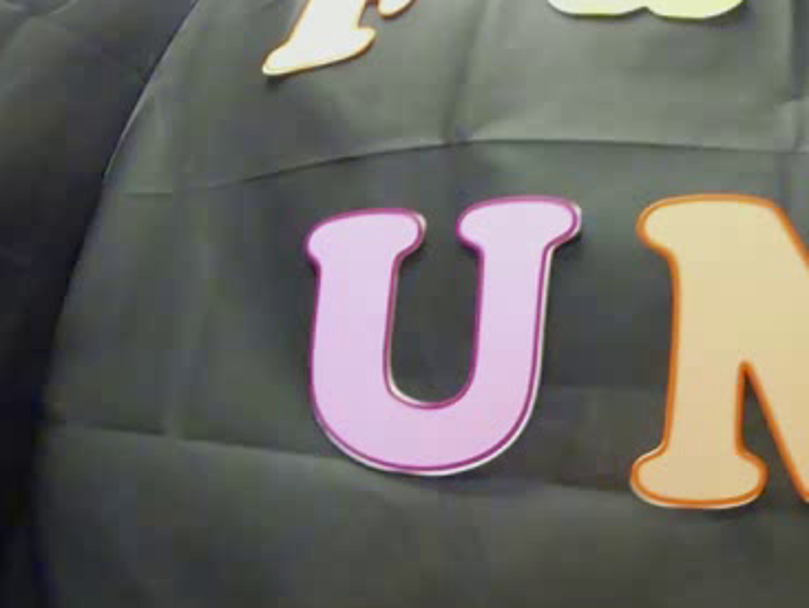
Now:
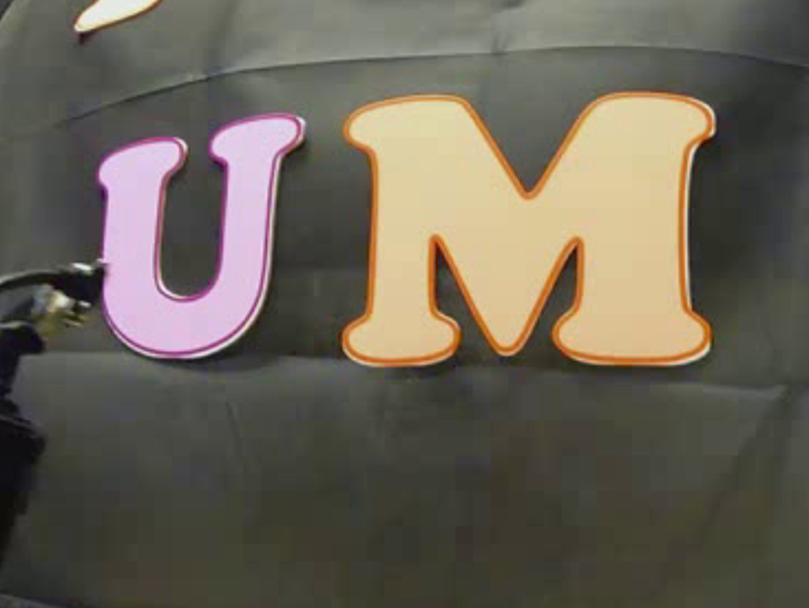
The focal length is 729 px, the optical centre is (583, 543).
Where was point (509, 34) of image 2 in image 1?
[798, 131]
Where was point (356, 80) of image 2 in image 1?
[629, 167]
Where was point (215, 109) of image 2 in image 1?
[459, 183]
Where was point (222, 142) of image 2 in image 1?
[474, 223]
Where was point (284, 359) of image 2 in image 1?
[546, 486]
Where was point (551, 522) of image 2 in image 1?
out of view
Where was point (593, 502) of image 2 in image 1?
out of view
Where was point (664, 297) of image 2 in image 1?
out of view
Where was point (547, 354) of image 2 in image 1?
out of view
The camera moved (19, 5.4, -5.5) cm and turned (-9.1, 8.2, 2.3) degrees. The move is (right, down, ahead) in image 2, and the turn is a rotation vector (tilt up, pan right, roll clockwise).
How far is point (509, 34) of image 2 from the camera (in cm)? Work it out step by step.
In image 1: (798, 131)
Lens distortion: too large to triangulate
Depth by eye ≈ 59.4 cm
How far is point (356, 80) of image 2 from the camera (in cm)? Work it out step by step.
In image 1: (629, 167)
Lens distortion: too large to triangulate
Depth by eye ≈ 61.6 cm
